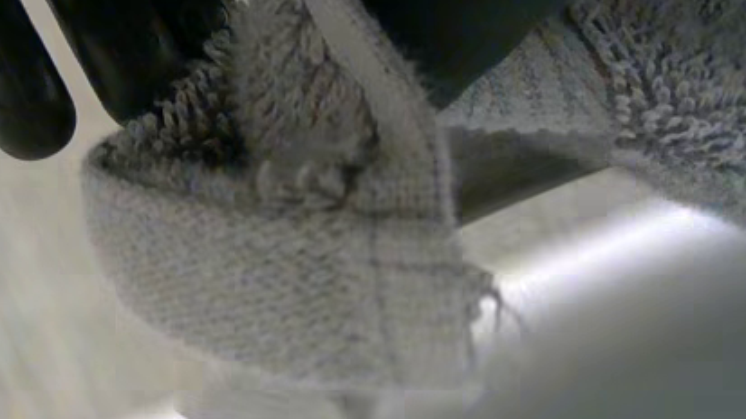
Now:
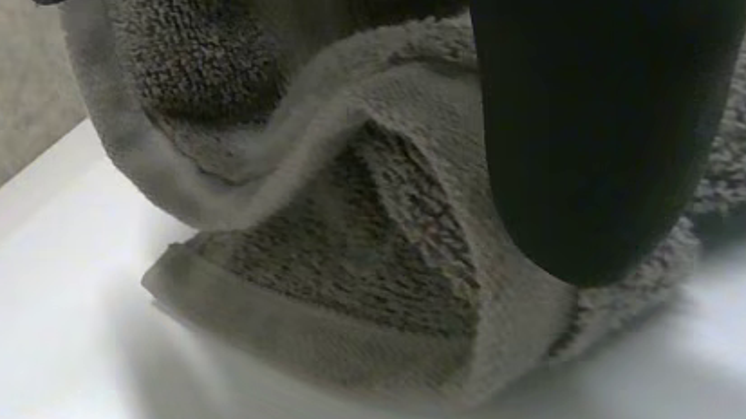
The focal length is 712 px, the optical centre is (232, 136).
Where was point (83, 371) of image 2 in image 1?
out of view
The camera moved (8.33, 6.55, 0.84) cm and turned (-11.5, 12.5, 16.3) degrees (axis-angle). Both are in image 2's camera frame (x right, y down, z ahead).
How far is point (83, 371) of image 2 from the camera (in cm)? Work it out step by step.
In image 1: out of view, so can't triangulate
Depth by eye ≈ 23.4 cm
